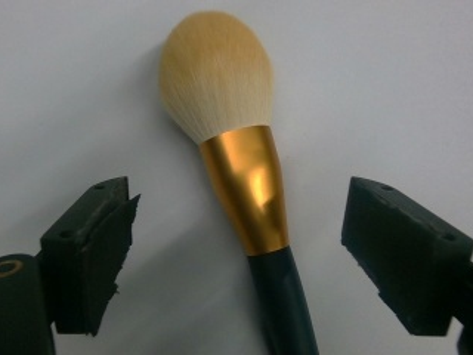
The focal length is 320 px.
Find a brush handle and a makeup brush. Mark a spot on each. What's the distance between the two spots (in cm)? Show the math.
Brush handle: pixel (274, 269), depth ≈ 11.8 cm
Makeup brush: pixel (215, 64), depth ≈ 11.7 cm
Gap in the image plane ≈ 7.8 cm
Depth gap = 11.8 − 11.7 = 0.1 cm
Distance = √(gap in the image plane² + depth gap²) = √(7.8² + 0.1²) = 7.8 cm
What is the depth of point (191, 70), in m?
0.117
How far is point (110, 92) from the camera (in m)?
0.146
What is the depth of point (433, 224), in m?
0.069
